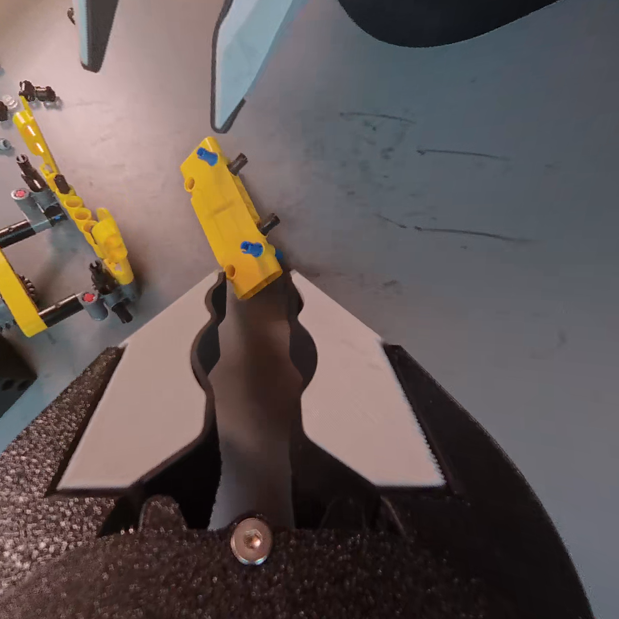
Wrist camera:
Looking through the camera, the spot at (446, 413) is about 8.2 centimeters away.
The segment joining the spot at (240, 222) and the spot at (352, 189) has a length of 5.3 centimeters.
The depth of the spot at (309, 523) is 13.2 centimeters.
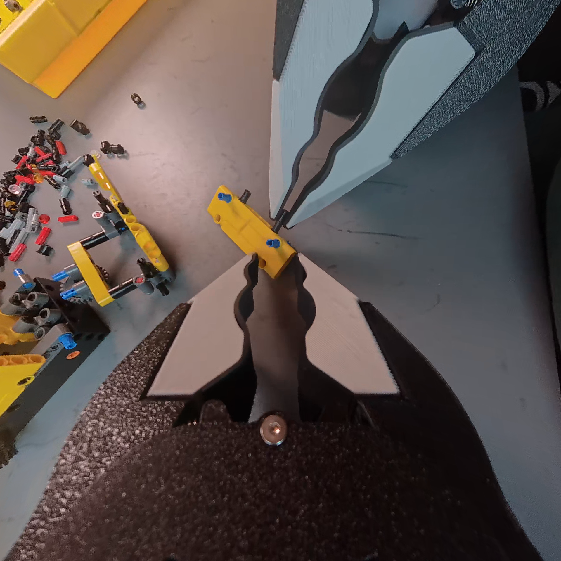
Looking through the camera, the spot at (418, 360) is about 7.2 centimeters away.
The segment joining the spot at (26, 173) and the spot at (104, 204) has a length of 13.1 centimeters.
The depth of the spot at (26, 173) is 21.7 centimeters.
